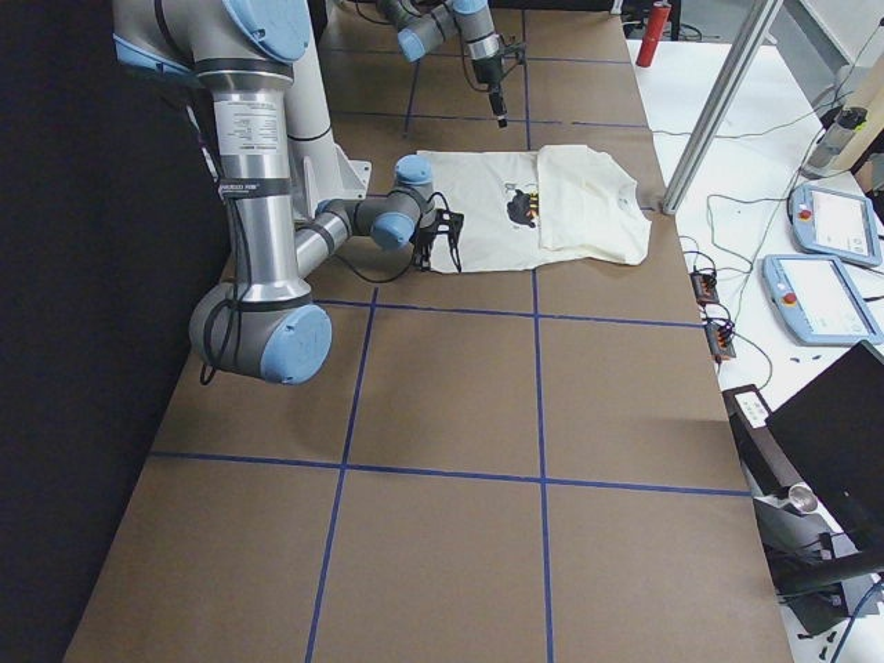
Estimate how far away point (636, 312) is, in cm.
124.1
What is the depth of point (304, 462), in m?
1.026
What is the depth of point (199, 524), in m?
0.958
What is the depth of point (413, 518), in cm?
96.2
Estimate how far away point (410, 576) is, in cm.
90.9
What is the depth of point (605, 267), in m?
1.326
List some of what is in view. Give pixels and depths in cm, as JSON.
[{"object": "far small orange electronics box", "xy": [703, 283], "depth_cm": 138.3}, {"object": "red cylinder bottle", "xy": [659, 20], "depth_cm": 194.4}, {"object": "black monitor", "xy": [832, 430], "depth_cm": 86.4}, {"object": "silver metal cup", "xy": [801, 495], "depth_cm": 106.9}, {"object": "aluminium frame post", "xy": [756, 24], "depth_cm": 102.3}]
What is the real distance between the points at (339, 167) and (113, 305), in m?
0.678
